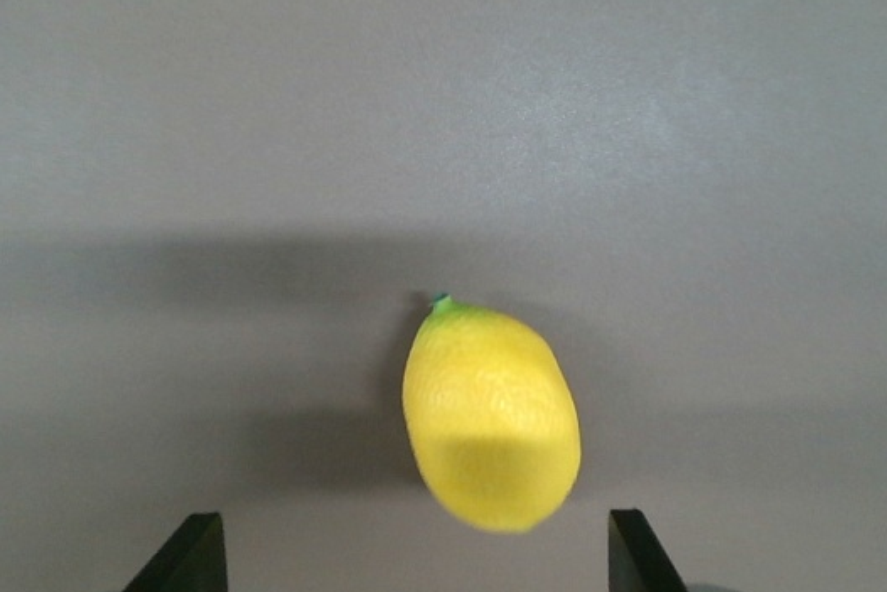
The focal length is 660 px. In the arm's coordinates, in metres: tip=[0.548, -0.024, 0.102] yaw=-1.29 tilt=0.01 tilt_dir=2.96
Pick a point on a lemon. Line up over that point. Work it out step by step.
Lemon: at (488, 402)
Where the gripper would land: (428, 441)
Error right in the image ≈ 0.020 m
Error up in the image ≈ 0.014 m
Image right, in the arm's axes = (cos(yaw), sin(yaw)) = (cos(-1.29), sin(-1.29)) = (0.277, -0.961)
Image up, in the arm's axes = (-sin(yaw), cos(yaw)) = (0.961, 0.277)
Move = error right × image right + error up × image up = 0.020 × (0.277, -0.961) + 0.014 × (0.961, 0.277) = (0.019, -0.015) m
Target = tip + move = (0.548, -0.024) + (0.019, -0.015) = (0.567, -0.039) m
Length of the move = √(0.019² + (-0.015)²) = 0.024 m
Lined up already (within 0.02 m)? 0.024 ≥ 0.02, so no
